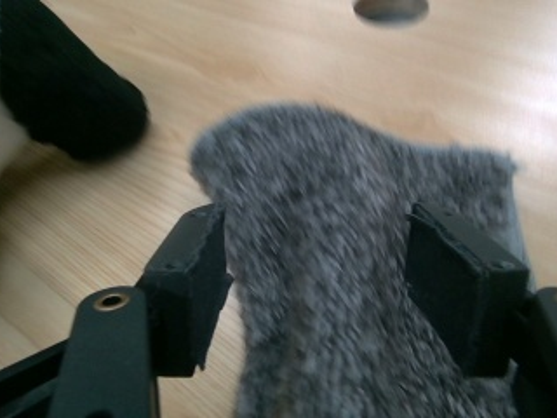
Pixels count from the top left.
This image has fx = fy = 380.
> Which is the closer of the two, point (413, 323) or point (190, 300)?
point (190, 300)
> How far is point (413, 323) located from point (127, 303)? Roughly is fine.
78 millimeters
> Which lies at a shorter distance from the camera: point (127, 303) or point (420, 169)?
point (127, 303)
> Estimate the real-world distance between point (180, 284) and point (420, 169). Roughly is fine.
110 millimeters
> Between point (180, 284) and point (33, 227), how much farther out is the latter? Roughly is fine.
112 millimeters
> Estimate the distance between the camera and point (526, 80). Roughly is fine.
199 millimeters
